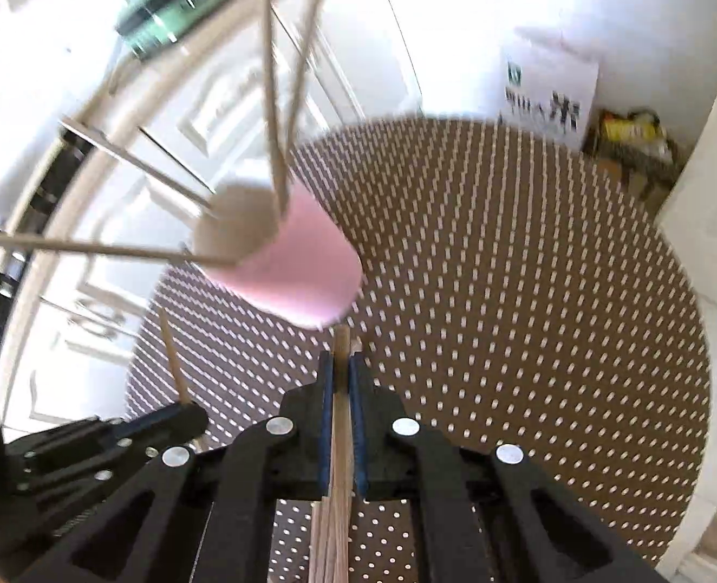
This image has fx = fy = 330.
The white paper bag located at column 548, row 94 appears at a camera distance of 61 cm.
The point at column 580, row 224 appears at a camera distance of 20 cm.
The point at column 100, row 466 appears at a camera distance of 9 cm.
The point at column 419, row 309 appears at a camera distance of 22 cm.
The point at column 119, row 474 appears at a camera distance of 9 cm.
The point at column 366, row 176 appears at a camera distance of 28 cm.
